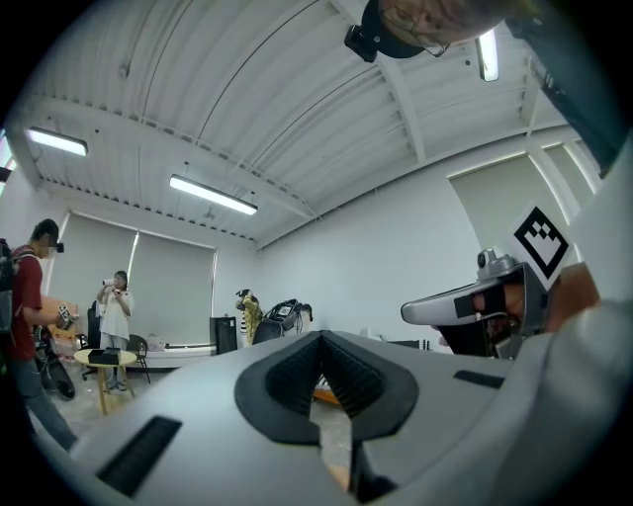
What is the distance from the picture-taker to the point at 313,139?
1367 mm

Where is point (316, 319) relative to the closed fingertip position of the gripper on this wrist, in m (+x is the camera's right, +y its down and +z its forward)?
(-0.059, 0.933, 2.137)

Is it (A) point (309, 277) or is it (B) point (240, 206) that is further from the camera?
(A) point (309, 277)

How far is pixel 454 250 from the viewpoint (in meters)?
1.283

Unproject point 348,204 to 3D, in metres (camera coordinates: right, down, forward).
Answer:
(0.453, -0.853, 2.273)

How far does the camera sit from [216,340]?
1922 millimetres

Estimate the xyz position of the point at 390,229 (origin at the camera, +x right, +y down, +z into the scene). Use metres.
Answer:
(0.899, -0.356, 1.795)

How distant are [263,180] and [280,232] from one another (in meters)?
1.308

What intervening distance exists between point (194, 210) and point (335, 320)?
3041 mm

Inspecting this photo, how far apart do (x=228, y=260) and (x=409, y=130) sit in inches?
150.39

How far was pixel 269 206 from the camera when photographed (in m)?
2.380

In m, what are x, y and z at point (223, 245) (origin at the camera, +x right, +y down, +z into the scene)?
(-2.184, -0.267, 2.997)

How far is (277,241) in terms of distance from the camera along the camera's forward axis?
3.313 m

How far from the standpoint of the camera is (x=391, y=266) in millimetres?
1715

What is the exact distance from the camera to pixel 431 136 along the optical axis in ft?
4.023

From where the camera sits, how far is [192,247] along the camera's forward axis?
2551 mm

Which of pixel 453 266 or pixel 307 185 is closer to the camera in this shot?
pixel 453 266

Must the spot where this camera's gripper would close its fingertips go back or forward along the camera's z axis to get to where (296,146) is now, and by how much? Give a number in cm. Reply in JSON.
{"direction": "forward", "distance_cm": 131.8}

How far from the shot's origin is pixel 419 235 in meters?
1.550

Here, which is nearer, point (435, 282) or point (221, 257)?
point (435, 282)

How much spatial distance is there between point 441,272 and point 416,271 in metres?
0.273

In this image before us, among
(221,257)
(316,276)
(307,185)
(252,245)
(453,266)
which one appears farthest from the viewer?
(252,245)

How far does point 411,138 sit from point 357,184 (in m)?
0.939

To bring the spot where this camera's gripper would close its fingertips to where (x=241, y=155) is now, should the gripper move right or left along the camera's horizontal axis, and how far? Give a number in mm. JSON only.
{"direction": "left", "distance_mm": 916}

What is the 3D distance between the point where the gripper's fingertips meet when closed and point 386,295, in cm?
180.8

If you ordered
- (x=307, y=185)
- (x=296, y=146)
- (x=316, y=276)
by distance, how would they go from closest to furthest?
(x=296, y=146) < (x=307, y=185) < (x=316, y=276)

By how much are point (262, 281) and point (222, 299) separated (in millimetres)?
1015
